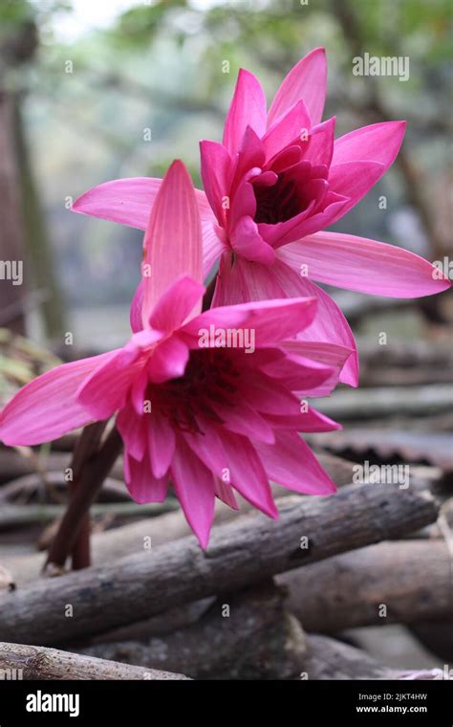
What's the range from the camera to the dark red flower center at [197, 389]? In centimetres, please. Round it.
Estimated at 39 centimetres.
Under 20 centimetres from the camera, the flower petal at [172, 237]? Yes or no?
No
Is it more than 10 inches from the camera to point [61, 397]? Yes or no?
Yes
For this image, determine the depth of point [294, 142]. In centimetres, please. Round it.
Around 41 centimetres.
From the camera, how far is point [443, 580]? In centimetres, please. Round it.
Close to 58 centimetres.
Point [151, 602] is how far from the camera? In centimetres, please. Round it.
It's roughly 47 centimetres from the lens.
